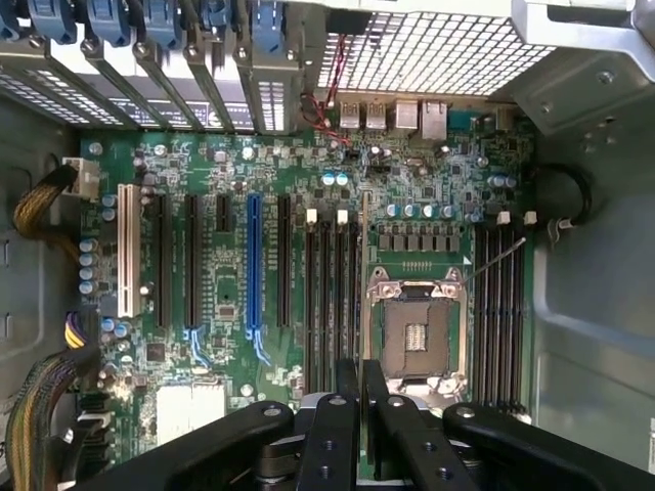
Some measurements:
The surface at (78, 448) is at a depth of 23.8 centimeters.
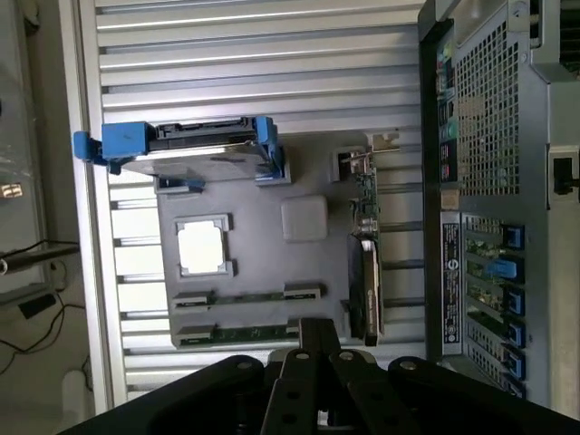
The surface at (283, 270) is at a depth of 36.4 centimeters.
